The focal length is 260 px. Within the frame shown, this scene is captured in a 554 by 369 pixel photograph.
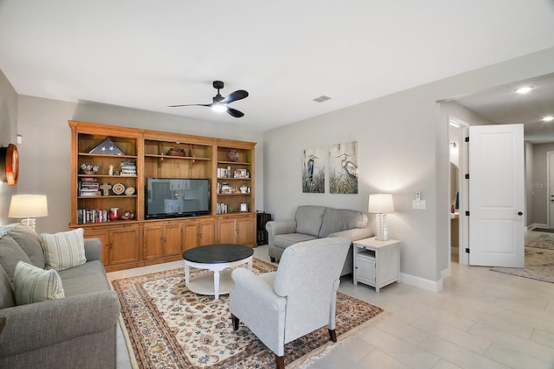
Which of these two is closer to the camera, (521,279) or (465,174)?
(521,279)

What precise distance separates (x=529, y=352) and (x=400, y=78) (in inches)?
120

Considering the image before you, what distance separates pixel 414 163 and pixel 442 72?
1.18m

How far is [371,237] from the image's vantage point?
390cm

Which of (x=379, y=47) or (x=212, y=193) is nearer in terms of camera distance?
(x=379, y=47)

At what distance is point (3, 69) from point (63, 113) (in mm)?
1193

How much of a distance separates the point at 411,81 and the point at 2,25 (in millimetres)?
4324

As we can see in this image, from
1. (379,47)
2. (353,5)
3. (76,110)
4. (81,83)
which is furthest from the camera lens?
(76,110)

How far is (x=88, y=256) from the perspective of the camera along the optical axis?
3159 mm

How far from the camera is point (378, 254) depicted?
11.0 feet

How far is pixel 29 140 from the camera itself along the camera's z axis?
3956mm

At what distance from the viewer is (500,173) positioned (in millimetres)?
4385

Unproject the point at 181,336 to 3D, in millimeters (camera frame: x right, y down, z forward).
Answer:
(-887, 1400, 2384)

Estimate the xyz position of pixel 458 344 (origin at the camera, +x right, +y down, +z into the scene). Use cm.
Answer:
(157, 139, 225)

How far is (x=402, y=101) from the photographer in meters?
3.76

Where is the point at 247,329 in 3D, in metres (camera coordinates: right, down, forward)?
(-0.28, 1.40, 2.49)

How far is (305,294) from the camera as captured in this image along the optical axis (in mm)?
2002

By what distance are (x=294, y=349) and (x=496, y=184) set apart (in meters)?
4.44

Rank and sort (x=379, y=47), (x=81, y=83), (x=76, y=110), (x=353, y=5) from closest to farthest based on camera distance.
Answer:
(x=353, y=5)
(x=379, y=47)
(x=81, y=83)
(x=76, y=110)

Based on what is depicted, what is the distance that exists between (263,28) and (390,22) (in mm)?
1076

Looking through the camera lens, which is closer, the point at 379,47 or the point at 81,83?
the point at 379,47

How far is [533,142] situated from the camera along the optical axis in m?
6.38

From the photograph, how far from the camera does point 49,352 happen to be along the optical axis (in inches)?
57.2
